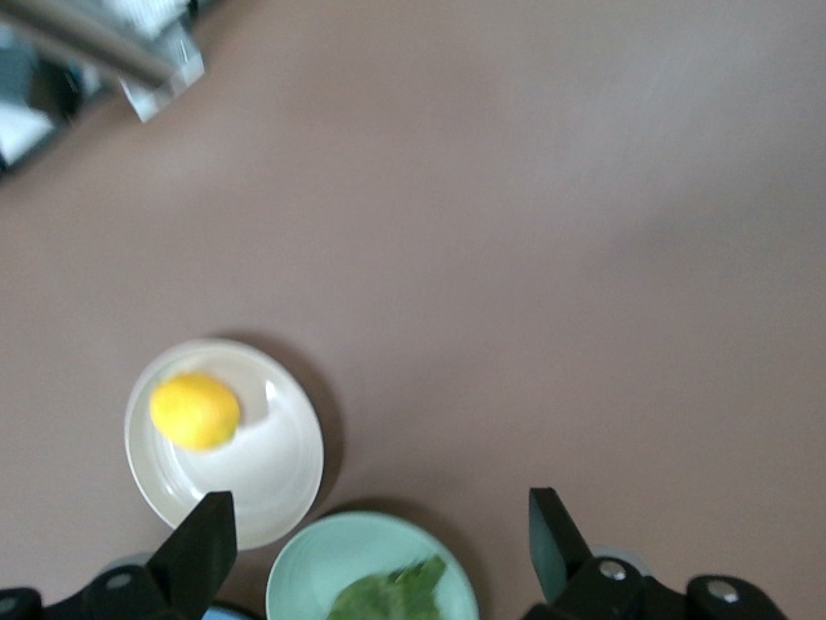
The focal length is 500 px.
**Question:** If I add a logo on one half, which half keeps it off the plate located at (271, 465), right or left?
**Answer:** Right.

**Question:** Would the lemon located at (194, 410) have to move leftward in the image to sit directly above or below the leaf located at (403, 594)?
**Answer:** No.

